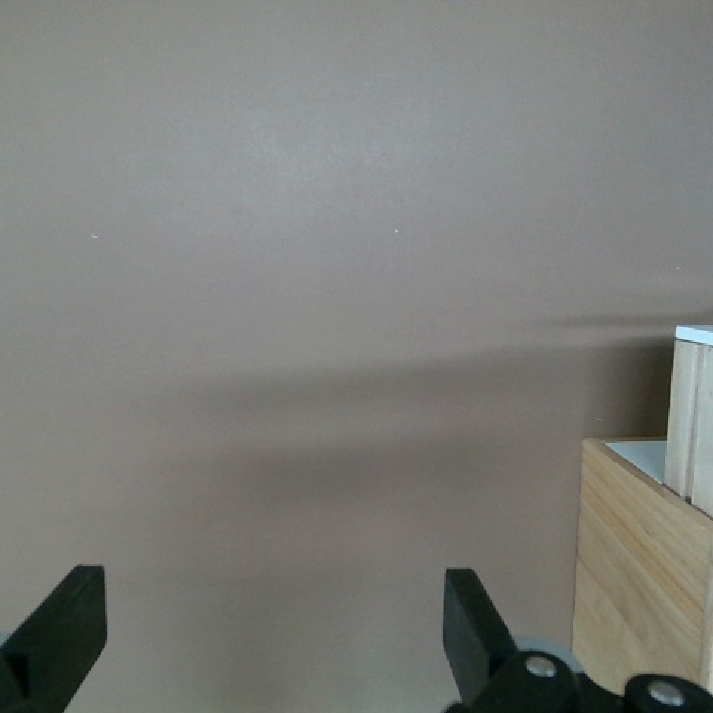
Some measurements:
Do you know how far the fingertips are from the box located at <681, 594>?
(a) 14.9 inches (b) 31.5 inches (c) 7.0 inches
Answer: a
